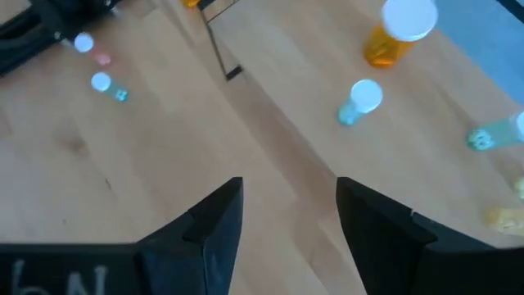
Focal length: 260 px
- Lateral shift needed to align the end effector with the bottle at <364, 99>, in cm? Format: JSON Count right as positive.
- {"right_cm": 7.6}
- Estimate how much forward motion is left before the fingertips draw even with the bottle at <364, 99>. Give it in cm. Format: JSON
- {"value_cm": 12.1}
